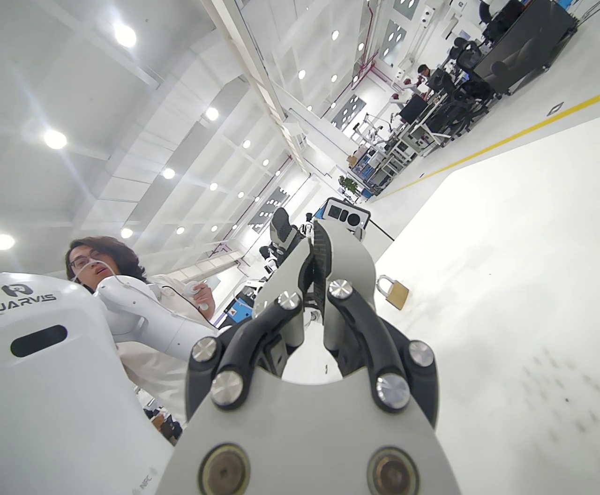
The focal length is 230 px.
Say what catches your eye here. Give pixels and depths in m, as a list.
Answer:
- counter (491, 263): 0.275 m

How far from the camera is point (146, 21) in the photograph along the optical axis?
2055 millimetres

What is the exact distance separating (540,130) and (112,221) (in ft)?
17.003

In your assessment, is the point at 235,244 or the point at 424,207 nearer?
the point at 424,207

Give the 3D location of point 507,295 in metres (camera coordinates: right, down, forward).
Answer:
(0.216, 0.061, 0.224)

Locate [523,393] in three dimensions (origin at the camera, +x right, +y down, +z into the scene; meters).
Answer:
(0.165, 0.117, 0.149)

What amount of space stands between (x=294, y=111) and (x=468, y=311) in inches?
202.49

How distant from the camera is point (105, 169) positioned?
9.234ft

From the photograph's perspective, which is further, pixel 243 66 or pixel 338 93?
pixel 338 93

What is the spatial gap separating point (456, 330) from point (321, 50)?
18.746 ft

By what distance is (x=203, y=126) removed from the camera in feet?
11.741

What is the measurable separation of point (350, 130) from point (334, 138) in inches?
61.42

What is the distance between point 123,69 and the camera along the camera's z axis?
2.213m

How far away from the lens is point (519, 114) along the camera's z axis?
227.2 cm

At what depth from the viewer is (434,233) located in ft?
1.550

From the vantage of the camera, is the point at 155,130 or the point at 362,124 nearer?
the point at 155,130

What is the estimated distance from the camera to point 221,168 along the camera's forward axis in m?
4.722

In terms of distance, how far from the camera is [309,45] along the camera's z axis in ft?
13.218
